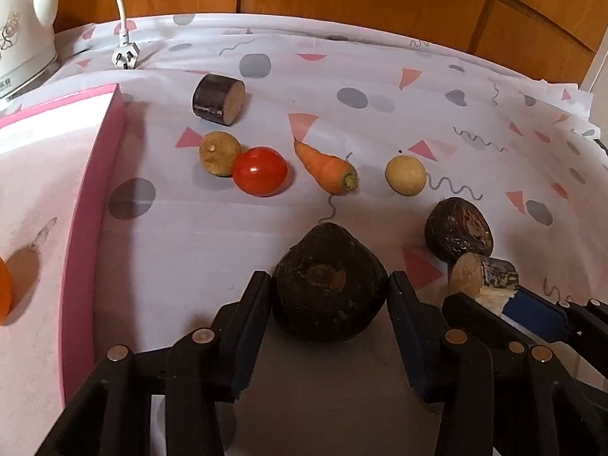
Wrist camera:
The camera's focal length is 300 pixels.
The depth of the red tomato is 6.2 inches.
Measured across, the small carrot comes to 0.7 inches.
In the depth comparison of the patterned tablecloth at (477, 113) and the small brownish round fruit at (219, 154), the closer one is the small brownish round fruit.
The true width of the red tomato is 1.2 inches.
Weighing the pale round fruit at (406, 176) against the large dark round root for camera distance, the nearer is the large dark round root.
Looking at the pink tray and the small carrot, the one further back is the small carrot.
